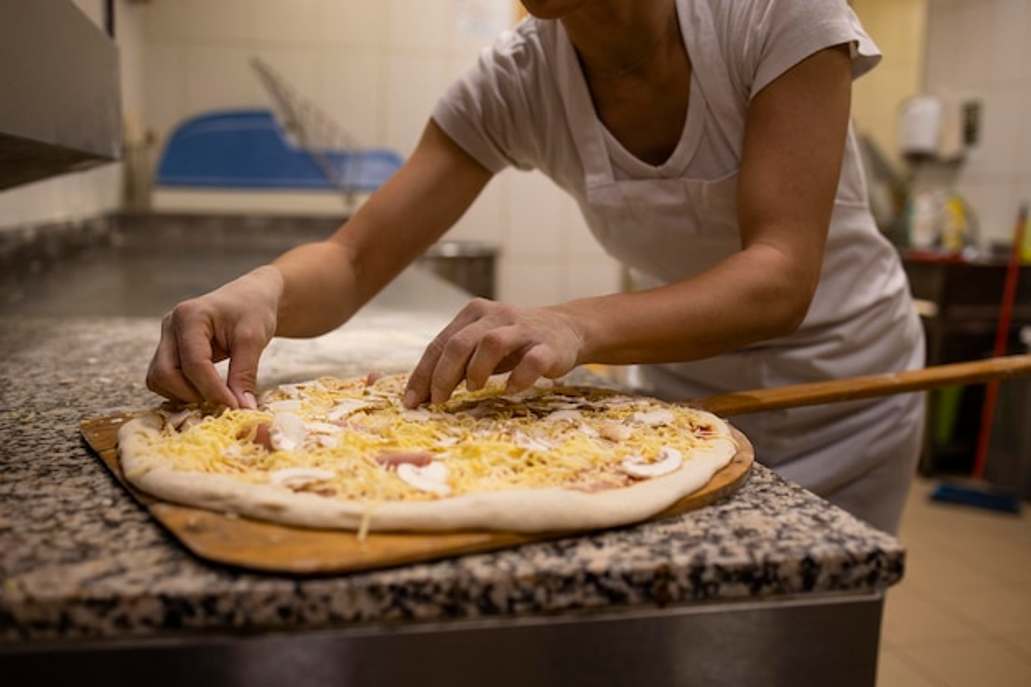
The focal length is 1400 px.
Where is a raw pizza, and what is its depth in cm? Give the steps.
Location: (430, 455)
Opposite edges: (119, 455), (732, 455)
Apparent size = 732 − 119 = 613 px
Real size ≈ 42.1 cm
Depth = focal length × real size / apparent size = 1400 × 42.1 / 613 = 96.2 cm
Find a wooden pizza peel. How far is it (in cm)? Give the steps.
Location: (341, 542)
Opposite edges: (163, 523), (741, 483)
Apparent size = √((741 − 163)² + (523 − 483)²) = 579 px
Real size ≈ 34.9 cm
Depth = focal length × real size / apparent size = 1400 × 34.9 / 579 = 84.4 cm
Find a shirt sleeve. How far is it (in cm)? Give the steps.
Location: (493, 106)
Opposite edges: (483, 165), (506, 32)
Apparent size = √((506 − 483)² + (165 − 32)²) = 135 px
Real size ≈ 13.7 cm
Depth = focal length × real size / apparent size = 1400 × 13.7 / 135 = 142.1 cm
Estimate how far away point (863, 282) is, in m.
1.442
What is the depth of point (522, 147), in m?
1.455
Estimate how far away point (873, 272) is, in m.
1.451
